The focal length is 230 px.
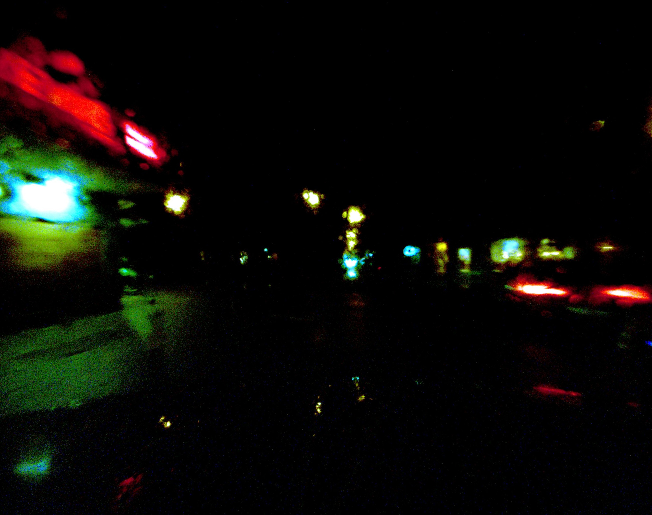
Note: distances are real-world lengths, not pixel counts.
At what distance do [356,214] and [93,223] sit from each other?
34172mm

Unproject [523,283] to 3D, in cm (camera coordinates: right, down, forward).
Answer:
(444, 52, 519)

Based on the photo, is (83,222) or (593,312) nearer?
(593,312)

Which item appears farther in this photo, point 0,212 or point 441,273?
point 441,273

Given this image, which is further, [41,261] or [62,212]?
[62,212]

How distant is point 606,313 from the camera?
3.97 metres

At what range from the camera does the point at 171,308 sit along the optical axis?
789 cm

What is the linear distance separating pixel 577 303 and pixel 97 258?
36.4 ft

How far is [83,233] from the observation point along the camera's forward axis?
599cm

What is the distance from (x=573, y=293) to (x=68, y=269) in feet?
36.2

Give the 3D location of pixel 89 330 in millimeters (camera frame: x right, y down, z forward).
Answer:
(-5802, 1712, 5587)

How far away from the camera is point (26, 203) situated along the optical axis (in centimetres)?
493

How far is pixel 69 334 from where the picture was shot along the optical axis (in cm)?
519

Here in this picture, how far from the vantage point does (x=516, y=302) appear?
5.22 metres

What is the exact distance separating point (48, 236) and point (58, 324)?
2.07 metres

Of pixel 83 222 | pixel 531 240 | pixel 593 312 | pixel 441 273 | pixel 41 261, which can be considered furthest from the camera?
pixel 441 273

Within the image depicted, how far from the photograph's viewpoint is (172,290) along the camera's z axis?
13.5 meters

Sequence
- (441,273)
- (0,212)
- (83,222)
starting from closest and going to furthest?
(0,212), (83,222), (441,273)

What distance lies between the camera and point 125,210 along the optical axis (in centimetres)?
835

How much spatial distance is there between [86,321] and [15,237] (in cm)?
240

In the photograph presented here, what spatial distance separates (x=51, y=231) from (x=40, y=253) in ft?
1.76

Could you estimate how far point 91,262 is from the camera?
20.2ft

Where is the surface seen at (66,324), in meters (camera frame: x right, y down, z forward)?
(-6.34, 1.55, 5.56)
